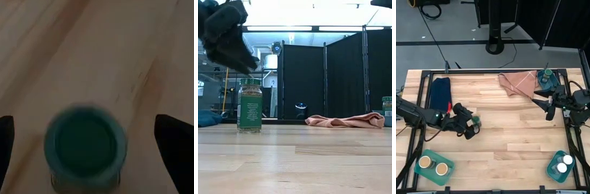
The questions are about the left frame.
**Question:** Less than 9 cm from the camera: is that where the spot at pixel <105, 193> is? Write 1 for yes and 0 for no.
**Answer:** 0

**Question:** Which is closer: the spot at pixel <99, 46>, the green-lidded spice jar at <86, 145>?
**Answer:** The green-lidded spice jar at <86, 145>

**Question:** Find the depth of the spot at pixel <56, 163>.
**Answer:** Around 12.3 cm

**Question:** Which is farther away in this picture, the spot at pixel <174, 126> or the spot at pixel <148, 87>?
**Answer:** The spot at pixel <148, 87>

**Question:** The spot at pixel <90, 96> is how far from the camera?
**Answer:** Around 26.2 cm

